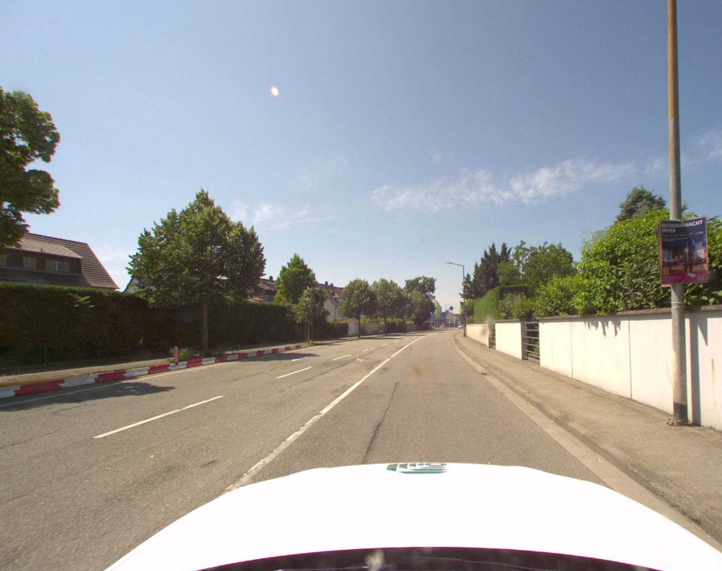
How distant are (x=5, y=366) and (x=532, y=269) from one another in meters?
49.1

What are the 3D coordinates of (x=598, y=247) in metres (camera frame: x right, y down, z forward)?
(4.72, -0.76, 6.79)

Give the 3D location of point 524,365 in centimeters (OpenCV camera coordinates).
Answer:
(548, 261, 1150)

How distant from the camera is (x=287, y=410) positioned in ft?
22.2

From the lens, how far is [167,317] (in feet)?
80.9

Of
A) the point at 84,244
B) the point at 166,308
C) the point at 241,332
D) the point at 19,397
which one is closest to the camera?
the point at 19,397

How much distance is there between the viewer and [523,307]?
1476cm

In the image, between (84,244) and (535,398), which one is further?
(84,244)

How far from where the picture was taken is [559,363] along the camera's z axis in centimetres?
936

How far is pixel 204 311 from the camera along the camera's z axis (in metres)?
27.4

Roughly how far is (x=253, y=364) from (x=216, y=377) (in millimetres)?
4141

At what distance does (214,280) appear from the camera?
825 inches

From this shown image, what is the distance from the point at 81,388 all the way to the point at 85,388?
0.09m

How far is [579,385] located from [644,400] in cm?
198

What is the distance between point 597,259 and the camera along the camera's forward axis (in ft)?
22.9

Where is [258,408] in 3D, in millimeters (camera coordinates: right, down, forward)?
(-1892, 2319, 7125)

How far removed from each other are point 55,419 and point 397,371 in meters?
8.07

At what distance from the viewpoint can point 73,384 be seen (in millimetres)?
11135

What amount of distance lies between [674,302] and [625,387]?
90.8 inches

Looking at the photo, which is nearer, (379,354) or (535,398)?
(535,398)

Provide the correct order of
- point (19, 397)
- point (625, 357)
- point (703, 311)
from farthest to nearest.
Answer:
point (19, 397) → point (625, 357) → point (703, 311)

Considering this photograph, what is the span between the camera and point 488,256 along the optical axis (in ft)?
201

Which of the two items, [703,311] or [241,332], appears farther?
[241,332]
